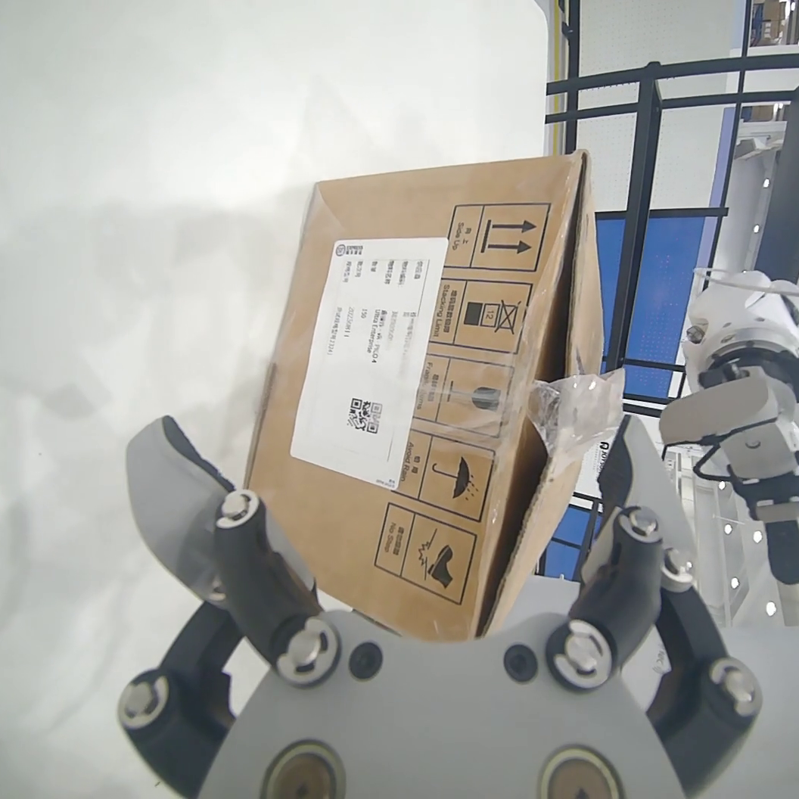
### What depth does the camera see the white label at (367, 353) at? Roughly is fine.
Looking through the camera, the white label at (367, 353) is about 190 mm away.

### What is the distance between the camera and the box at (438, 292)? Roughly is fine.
From the viewpoint of this photo, the box at (438, 292) is 175 mm away.

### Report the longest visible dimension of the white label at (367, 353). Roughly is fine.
Measured along its longest side, the white label at (367, 353) is about 126 mm.

